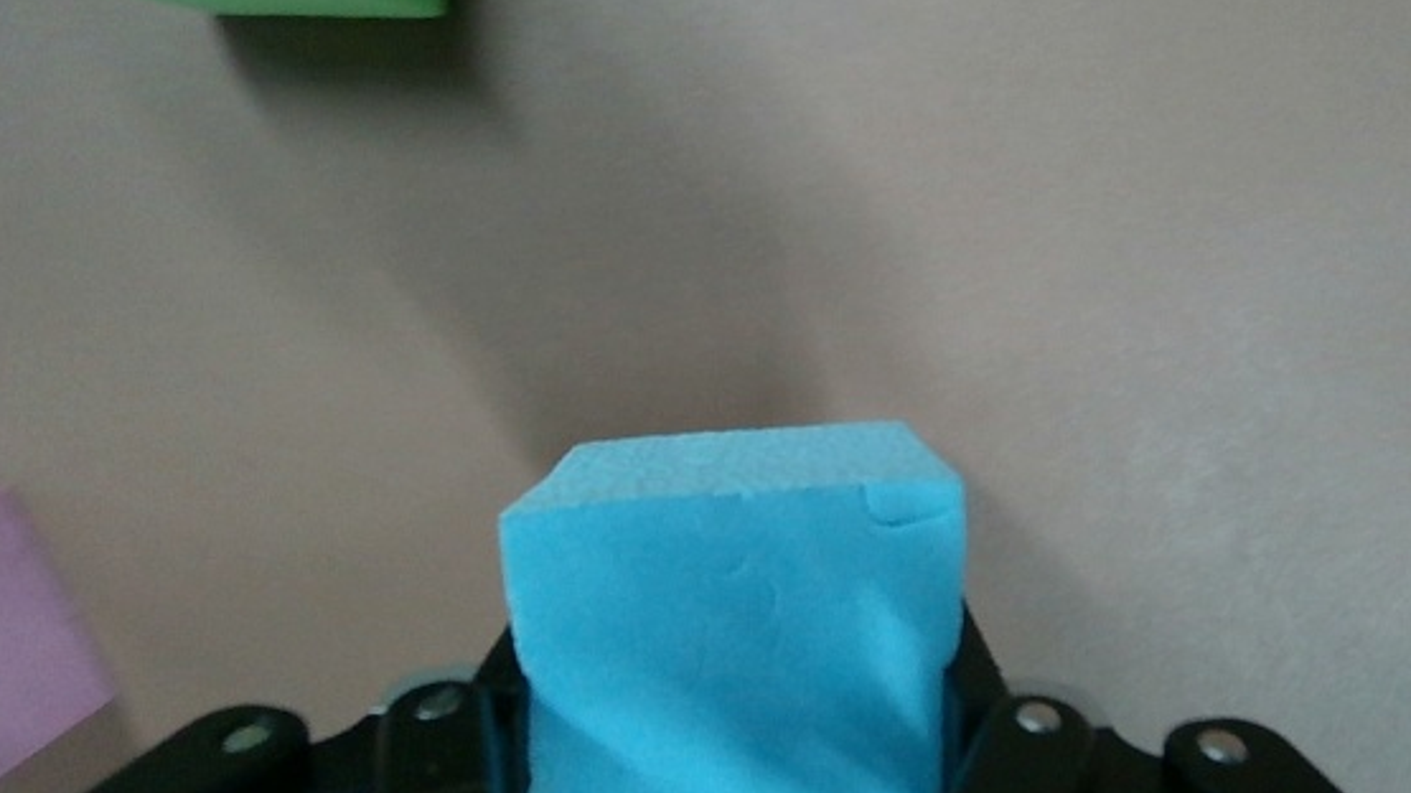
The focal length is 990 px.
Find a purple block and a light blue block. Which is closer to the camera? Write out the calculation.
Purple block: at (52, 682), depth: about 24.2 cm
Light blue block: at (736, 601), depth: about 12.2 cm
Compare the depths: 12.2 < 24.2
Closer: light blue block
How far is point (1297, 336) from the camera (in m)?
0.220
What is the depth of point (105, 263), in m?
0.242
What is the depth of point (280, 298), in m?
0.239
